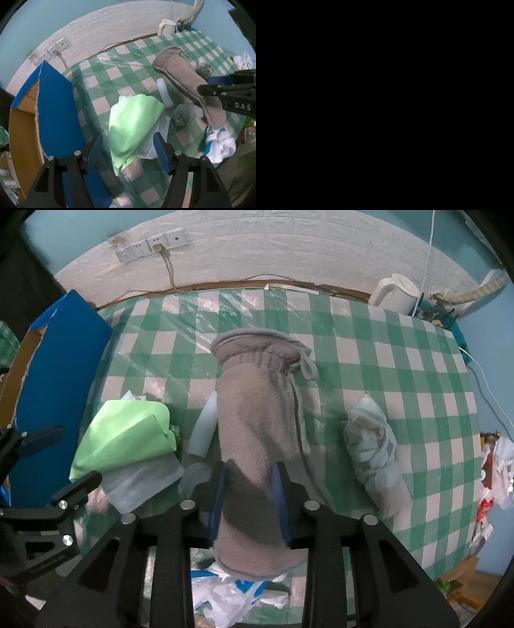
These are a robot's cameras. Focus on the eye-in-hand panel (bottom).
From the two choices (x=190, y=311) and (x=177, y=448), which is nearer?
(x=177, y=448)

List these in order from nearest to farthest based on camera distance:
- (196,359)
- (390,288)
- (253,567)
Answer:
1. (253,567)
2. (196,359)
3. (390,288)

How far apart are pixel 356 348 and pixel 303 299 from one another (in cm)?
9.2

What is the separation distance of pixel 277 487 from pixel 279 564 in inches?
2.39

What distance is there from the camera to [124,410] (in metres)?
0.17

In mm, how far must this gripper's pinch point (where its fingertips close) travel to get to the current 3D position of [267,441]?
24

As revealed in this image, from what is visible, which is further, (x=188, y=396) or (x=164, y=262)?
(x=164, y=262)

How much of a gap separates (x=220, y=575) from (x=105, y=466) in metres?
0.14

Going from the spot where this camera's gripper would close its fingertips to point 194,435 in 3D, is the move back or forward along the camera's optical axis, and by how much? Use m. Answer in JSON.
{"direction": "forward", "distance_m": 0.063}

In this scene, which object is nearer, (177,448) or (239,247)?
(177,448)

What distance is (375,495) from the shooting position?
0.493 ft

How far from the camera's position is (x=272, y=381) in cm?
14.9

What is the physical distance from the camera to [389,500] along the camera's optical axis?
140 mm

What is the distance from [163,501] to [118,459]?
0.06m

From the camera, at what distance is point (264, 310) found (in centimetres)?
22.4

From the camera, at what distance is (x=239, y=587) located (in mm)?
112

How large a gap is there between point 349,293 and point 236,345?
82.0 cm

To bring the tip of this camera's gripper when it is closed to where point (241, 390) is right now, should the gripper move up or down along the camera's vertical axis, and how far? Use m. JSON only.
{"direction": "up", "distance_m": 0.057}

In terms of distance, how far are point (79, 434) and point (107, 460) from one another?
119 millimetres

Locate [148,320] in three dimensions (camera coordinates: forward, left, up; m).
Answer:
(0.230, 0.140, 0.137)

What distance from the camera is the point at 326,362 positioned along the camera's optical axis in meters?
0.21

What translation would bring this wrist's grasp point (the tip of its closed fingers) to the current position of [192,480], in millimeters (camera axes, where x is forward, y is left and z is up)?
(48, 54, -23)

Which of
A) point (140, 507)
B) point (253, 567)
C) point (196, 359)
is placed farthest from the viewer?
point (196, 359)

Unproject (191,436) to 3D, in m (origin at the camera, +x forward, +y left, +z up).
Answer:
(0.193, 0.057, -0.018)

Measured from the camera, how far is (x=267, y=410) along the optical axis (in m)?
0.14

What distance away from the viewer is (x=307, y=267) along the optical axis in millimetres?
581

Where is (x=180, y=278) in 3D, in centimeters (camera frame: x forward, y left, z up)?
(67.4, 29.6, 61.3)
